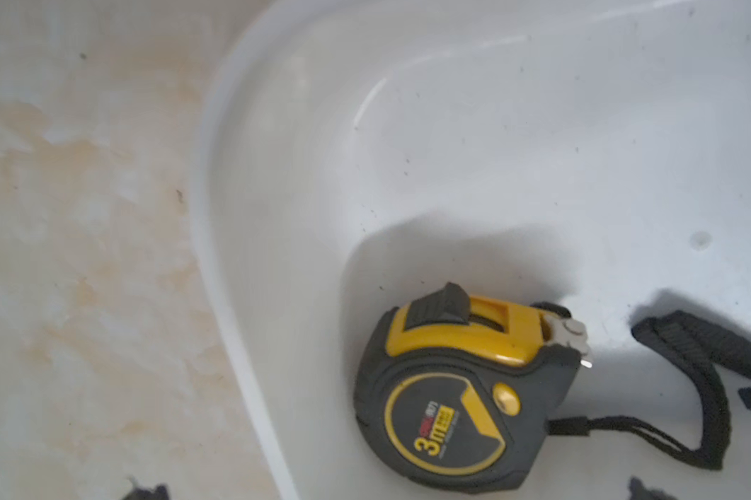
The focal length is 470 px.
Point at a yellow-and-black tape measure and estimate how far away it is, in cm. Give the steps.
Location: (469, 364)
Endpoints: (410, 478), (503, 301)
Span in pixels = sqrt((503 - 410)^2 + (478 - 301)^2) = 200 px
Actual span: about 6.1 cm
Depth = focal length * actual span / span in pixels = 470 * 6.1 / 200 = 14.3 cm
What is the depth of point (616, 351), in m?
0.16
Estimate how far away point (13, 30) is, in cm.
16.8
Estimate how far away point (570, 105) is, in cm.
13.4
